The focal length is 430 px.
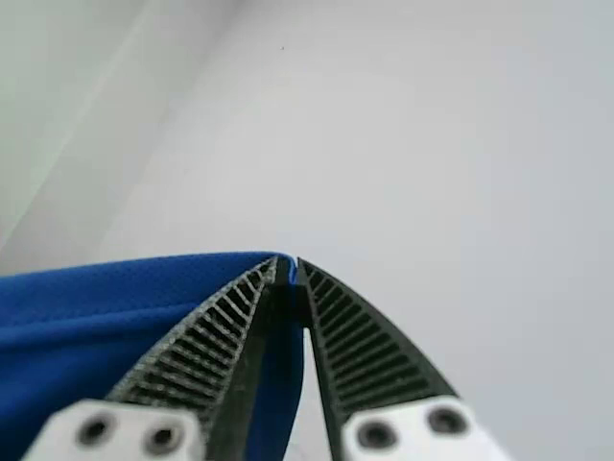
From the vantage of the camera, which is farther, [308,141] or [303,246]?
[308,141]

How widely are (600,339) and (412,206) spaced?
10.17 inches

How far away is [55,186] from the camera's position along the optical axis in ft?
3.422

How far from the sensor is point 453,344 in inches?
19.98

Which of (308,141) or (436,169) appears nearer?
(436,169)

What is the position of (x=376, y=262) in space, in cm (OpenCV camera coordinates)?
(10.2, 5.2, 59.3)

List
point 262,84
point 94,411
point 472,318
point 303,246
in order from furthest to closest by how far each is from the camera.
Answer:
point 262,84, point 303,246, point 472,318, point 94,411

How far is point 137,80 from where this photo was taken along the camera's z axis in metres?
1.019

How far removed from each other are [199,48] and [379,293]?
2.466 feet

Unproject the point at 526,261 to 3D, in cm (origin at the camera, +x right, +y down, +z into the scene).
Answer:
(25.5, 4.2, 49.6)

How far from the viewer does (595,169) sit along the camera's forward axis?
48.9 centimetres

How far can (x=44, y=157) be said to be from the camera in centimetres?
100.9

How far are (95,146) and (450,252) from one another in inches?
33.76

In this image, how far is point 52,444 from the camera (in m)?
0.071

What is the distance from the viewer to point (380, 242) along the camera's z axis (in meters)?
0.602

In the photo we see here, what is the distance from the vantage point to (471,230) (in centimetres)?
54.1

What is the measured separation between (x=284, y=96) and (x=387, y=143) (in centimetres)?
25.1

